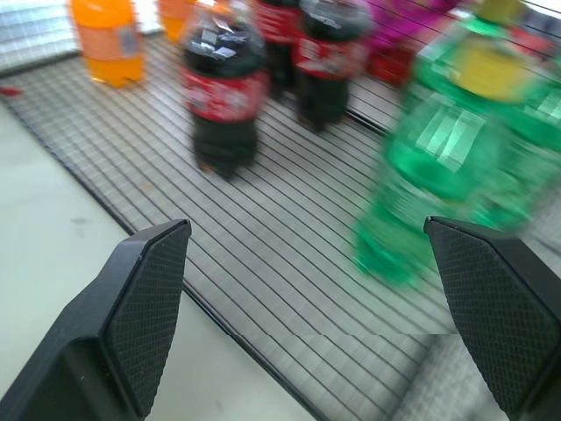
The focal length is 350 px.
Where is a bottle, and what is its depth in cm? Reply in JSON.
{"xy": [106, 22], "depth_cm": 33.1}
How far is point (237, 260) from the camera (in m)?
0.258
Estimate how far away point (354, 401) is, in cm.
20.2
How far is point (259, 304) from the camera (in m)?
0.237
